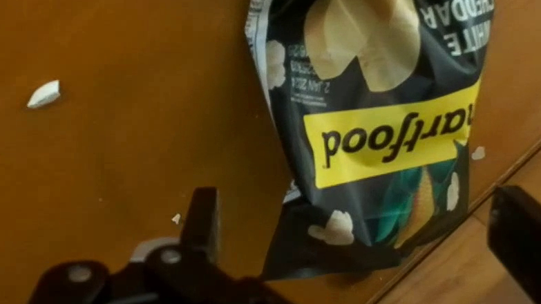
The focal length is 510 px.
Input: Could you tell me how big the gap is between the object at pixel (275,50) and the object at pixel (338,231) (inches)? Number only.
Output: 2.2
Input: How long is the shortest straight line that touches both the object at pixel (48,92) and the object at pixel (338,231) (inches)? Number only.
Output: 4.3
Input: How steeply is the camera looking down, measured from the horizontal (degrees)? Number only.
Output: 53
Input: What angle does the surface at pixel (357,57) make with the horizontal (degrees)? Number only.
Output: 21
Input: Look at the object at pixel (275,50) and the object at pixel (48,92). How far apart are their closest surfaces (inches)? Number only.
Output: 2.9
